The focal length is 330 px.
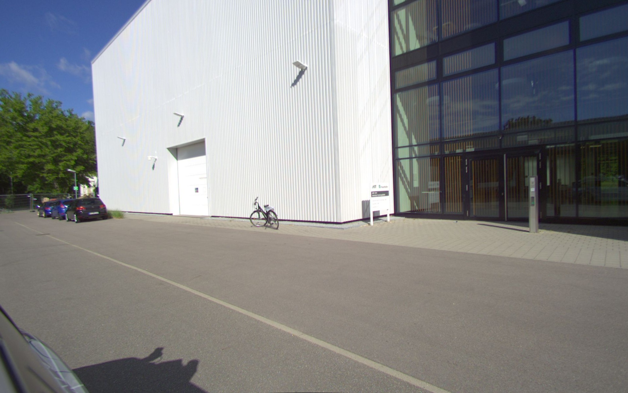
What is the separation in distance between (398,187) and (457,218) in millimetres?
3032

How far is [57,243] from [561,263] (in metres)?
15.0

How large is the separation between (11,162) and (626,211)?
62.0 m

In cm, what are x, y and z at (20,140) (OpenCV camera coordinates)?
(-3620, -664, 4097)

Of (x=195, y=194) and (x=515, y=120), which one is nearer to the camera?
(x=515, y=120)

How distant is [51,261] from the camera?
27.3ft

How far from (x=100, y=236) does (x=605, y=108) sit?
18.2 meters

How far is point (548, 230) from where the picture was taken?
9.11 meters

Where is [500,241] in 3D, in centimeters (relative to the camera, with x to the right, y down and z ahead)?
(458, 106, 782)

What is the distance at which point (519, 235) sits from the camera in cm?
835

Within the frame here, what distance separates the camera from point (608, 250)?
20.6 ft

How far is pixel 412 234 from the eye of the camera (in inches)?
368

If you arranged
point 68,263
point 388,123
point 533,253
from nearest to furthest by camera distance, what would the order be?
1. point 533,253
2. point 68,263
3. point 388,123

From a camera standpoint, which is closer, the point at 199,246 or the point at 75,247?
the point at 199,246

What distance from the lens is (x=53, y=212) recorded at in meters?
25.0

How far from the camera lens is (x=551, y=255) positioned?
20.1ft

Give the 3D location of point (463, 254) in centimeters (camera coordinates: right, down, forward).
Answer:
(315, 116, 664)

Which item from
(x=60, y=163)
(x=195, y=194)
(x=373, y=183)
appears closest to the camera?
(x=373, y=183)

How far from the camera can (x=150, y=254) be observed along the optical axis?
865cm

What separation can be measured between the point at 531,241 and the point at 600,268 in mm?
2221

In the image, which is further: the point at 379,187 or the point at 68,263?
the point at 379,187

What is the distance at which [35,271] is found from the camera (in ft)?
22.9

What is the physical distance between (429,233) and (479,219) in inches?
155
